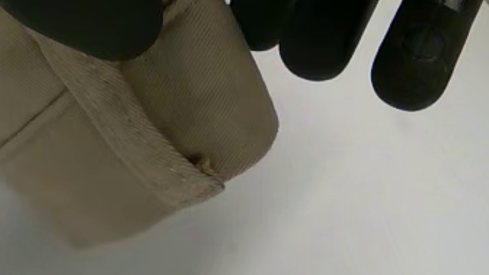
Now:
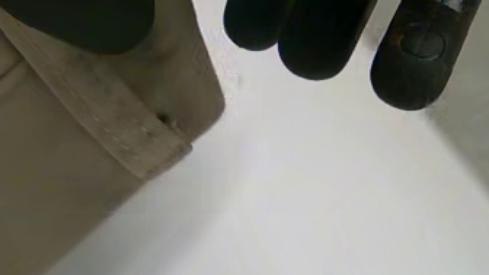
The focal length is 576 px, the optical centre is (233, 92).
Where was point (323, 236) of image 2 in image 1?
out of view
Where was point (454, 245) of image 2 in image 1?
out of view
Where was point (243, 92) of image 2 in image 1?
[487, 198]
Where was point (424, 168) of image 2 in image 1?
out of view
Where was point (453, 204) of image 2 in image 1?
out of view
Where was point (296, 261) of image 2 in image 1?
out of view
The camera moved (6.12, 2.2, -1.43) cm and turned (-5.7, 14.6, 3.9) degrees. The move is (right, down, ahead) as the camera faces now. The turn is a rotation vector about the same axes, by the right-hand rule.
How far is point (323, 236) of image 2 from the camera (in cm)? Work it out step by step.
In image 1: out of view, so can't triangulate
Estimated depth ≈ 38.1 cm
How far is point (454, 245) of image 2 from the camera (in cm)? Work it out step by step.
In image 1: out of view, so can't triangulate
Estimated depth ≈ 52.2 cm
